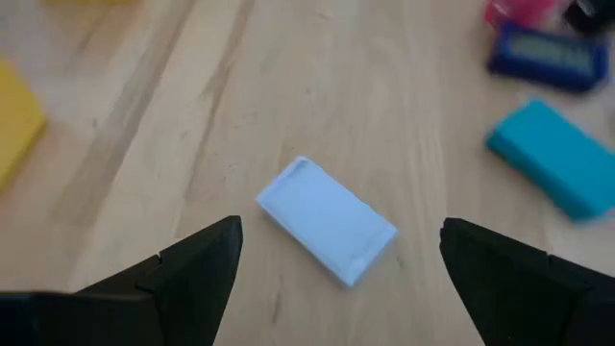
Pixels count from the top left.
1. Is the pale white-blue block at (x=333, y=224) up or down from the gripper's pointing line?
down
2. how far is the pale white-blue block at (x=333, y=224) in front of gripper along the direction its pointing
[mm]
about 45 mm
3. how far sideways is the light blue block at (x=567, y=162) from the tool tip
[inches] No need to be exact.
right: 5 in
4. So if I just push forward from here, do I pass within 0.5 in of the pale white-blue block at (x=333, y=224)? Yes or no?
no
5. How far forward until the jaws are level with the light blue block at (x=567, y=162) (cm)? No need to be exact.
about 5 cm
